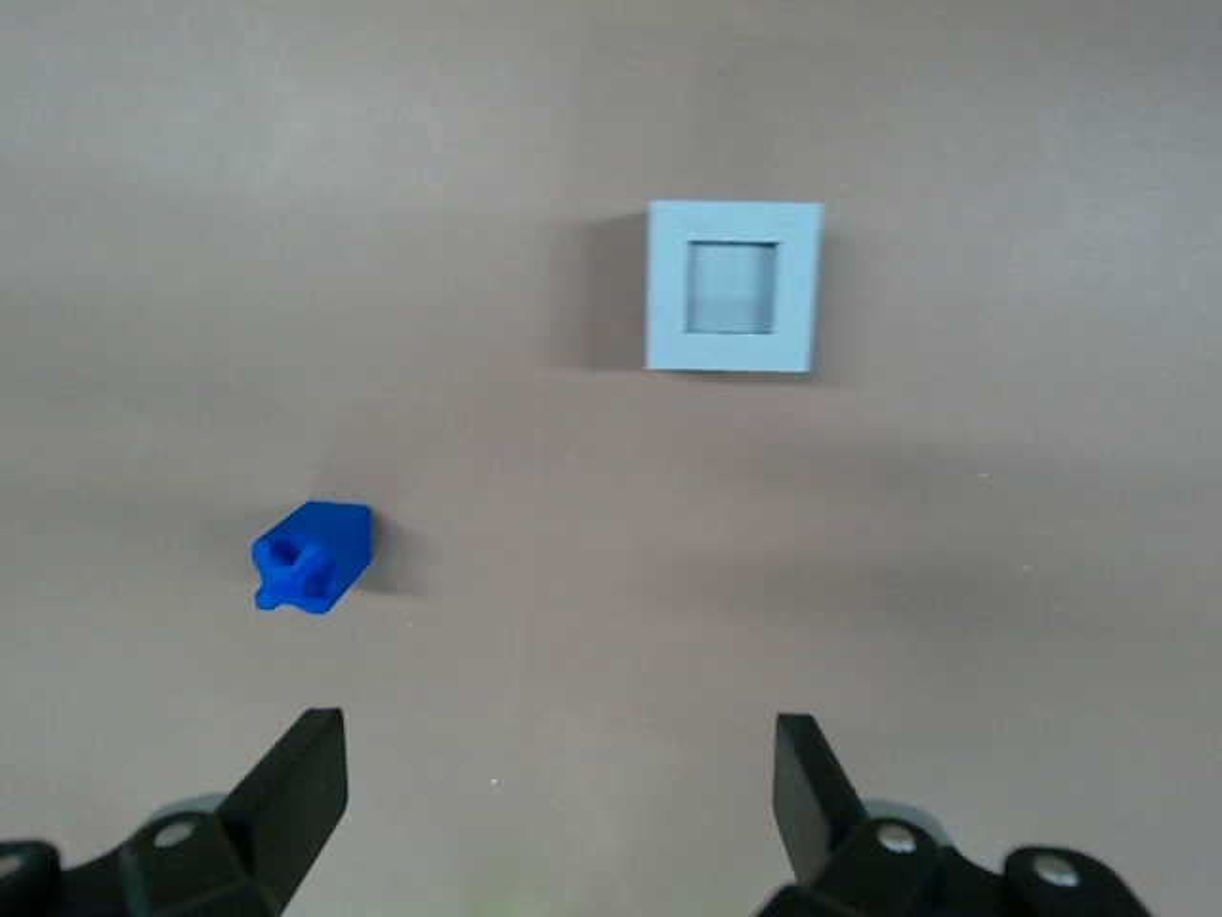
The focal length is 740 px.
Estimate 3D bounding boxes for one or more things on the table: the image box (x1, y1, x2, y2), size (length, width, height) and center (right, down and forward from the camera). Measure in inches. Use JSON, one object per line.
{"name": "blue plastic block", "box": [252, 501, 372, 615], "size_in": [1.9, 1.9, 3.5], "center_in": [-7.5, 2.4, 18.9]}

